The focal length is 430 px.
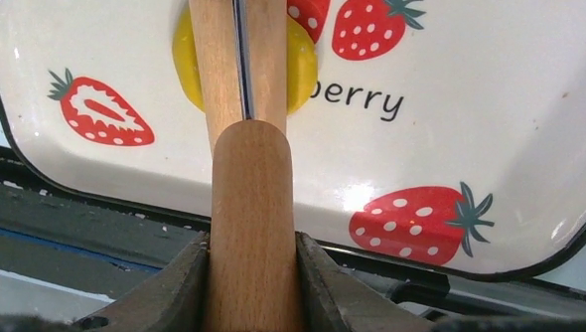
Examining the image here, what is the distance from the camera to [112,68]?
23.4 cm

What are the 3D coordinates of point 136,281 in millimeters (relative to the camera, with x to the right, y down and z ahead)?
(-135, 100, 353)

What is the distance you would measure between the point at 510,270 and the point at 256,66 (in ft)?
0.694

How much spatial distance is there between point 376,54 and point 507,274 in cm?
16.9

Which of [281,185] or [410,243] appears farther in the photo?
[410,243]

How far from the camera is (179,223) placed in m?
0.309

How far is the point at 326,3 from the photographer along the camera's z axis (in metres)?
0.204

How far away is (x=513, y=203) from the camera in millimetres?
260

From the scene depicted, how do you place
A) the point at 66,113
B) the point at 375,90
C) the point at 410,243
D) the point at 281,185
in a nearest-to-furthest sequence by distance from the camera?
the point at 281,185
the point at 375,90
the point at 66,113
the point at 410,243

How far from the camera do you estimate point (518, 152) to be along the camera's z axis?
0.785 feet

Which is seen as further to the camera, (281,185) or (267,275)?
(281,185)

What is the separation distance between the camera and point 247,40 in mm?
164

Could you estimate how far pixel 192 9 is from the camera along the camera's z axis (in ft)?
0.572

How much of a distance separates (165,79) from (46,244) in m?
0.206

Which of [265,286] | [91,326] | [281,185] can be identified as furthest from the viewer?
[281,185]

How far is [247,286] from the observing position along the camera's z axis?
10.8 cm

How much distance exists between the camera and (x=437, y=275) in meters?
0.316

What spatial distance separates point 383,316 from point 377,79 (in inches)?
6.51

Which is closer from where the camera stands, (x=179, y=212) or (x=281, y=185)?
(x=281, y=185)

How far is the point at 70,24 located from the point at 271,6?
0.398ft

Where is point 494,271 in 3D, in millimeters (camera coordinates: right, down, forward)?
(128, 68, 281)

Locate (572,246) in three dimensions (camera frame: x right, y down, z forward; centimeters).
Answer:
(16.1, 4.7, 25.7)

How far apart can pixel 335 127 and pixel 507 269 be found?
0.481 ft
